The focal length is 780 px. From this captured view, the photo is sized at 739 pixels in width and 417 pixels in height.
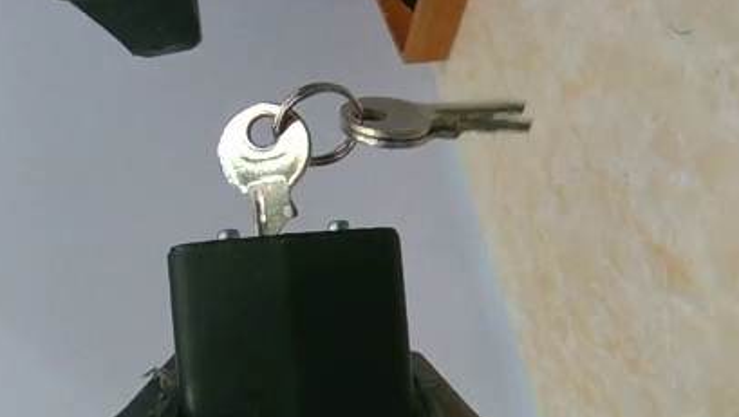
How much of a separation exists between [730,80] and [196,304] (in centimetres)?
43.2

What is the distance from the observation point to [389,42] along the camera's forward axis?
0.903m

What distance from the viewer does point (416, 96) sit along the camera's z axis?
2.889 feet

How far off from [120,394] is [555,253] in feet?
1.338

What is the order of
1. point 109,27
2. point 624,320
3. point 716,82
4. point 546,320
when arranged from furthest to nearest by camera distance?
point 546,320, point 624,320, point 716,82, point 109,27

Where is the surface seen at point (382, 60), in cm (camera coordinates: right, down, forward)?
(1.2, -16.3, 89.0)

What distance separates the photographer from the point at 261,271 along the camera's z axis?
106 millimetres

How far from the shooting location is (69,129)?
0.778 metres

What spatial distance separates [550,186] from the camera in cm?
66.6

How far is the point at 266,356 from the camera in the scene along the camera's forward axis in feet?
0.343

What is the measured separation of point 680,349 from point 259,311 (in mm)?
487

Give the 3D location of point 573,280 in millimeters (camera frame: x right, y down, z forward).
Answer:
(164, 60, 646)

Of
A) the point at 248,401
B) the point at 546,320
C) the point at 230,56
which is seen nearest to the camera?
the point at 248,401

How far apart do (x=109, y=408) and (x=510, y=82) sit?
1.524ft

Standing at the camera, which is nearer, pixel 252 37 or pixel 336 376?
pixel 336 376

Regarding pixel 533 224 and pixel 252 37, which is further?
pixel 252 37

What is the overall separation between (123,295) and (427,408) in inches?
26.12

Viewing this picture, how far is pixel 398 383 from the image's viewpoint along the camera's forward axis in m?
0.107

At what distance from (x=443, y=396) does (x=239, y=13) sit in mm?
809

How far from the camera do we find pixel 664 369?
55.0 cm

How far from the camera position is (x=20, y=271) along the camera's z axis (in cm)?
71.4

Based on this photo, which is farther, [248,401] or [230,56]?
[230,56]

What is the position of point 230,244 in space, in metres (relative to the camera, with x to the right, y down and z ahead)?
(-0.019, 0.005, 0.106)
